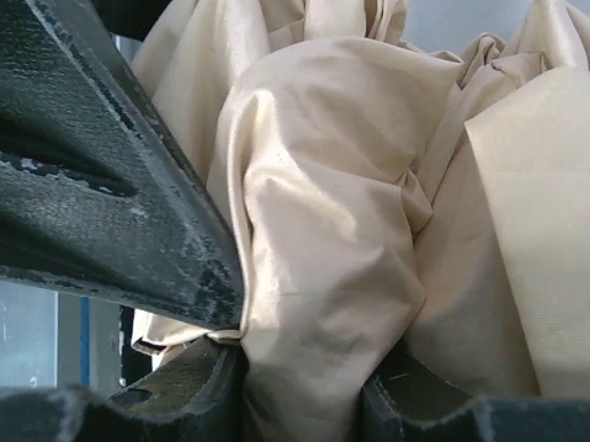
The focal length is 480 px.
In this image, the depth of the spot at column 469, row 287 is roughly 4.6 in.
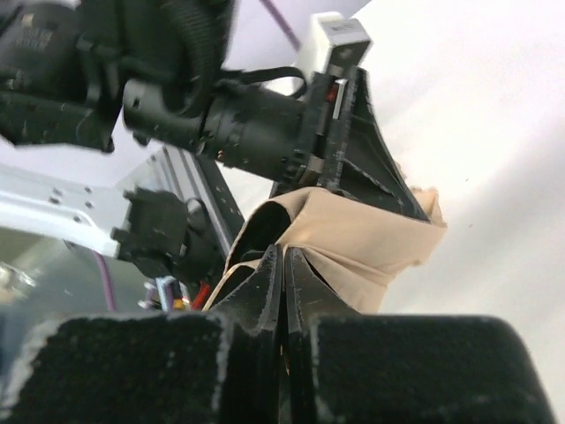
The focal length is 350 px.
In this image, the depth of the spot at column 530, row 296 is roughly 11.9 in.
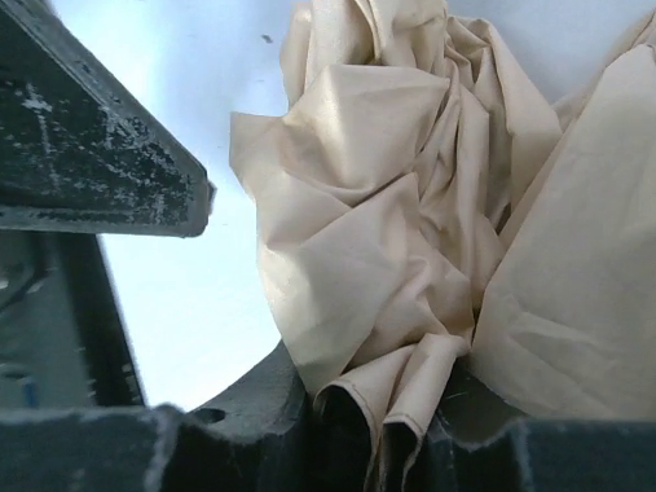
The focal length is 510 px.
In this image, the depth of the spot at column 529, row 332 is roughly 4.4 in.
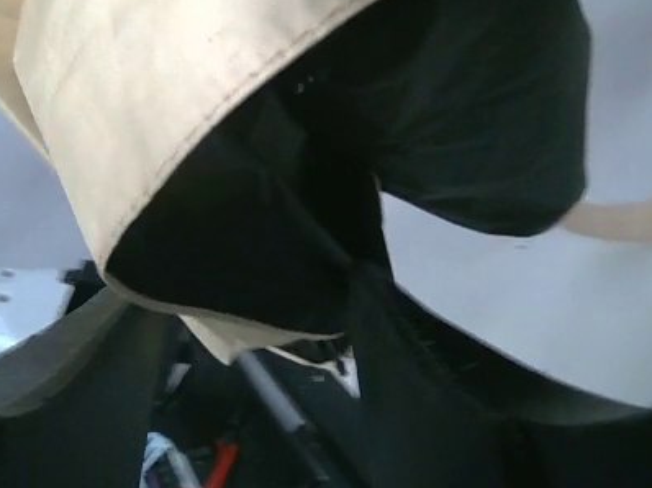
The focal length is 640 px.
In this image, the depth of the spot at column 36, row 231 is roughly 25.6 in.
